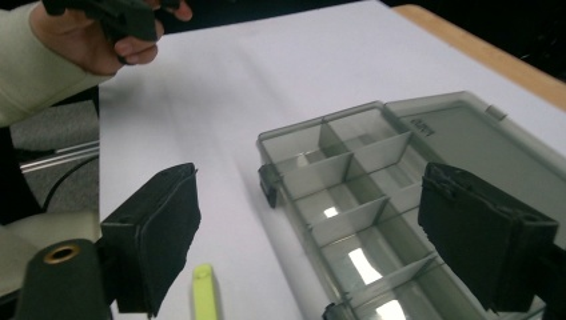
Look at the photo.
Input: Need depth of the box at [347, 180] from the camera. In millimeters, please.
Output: 260 mm.
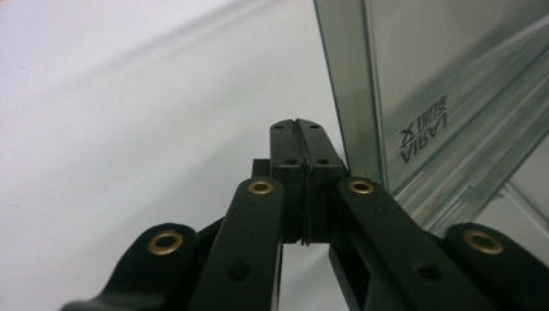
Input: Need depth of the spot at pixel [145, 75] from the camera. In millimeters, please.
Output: 150 mm.
